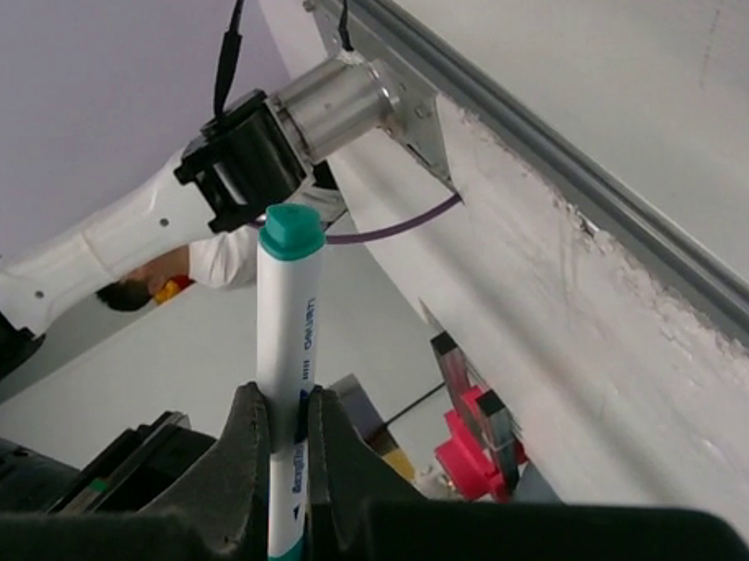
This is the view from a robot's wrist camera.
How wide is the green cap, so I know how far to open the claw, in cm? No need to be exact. 1 centimetre
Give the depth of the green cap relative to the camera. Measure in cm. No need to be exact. 11 centimetres
